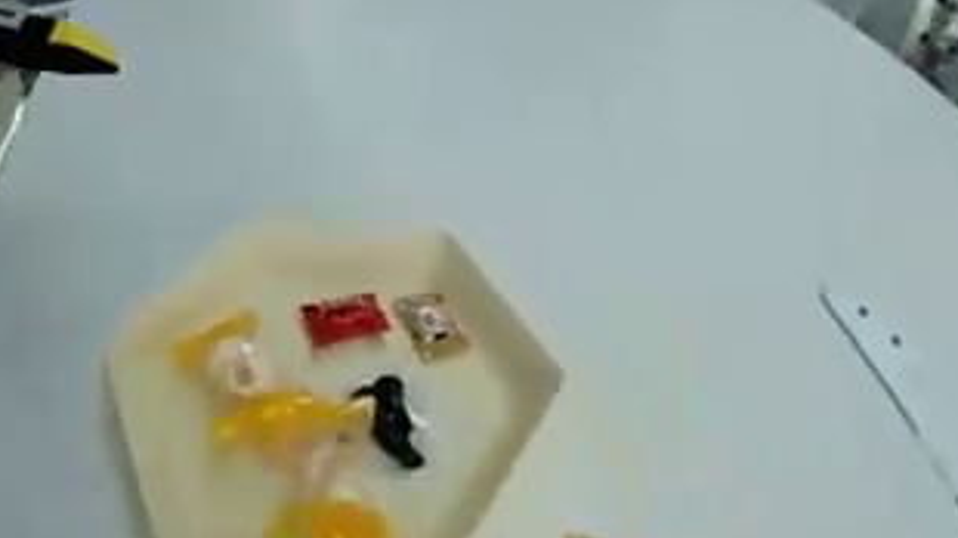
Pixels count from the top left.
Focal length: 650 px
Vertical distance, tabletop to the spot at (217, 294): 2.0 centimeters
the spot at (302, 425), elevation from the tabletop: 2.7 centimeters
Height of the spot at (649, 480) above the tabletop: 0.0 centimeters
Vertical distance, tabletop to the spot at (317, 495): 2.5 centimeters
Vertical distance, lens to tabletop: 27.7 centimeters
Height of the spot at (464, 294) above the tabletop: 2.0 centimeters
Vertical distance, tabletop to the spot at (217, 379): 2.9 centimeters
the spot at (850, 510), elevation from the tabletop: 0.0 centimeters
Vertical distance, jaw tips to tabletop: 15.0 centimeters
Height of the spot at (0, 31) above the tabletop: 13.9 centimeters
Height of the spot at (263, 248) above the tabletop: 2.3 centimeters
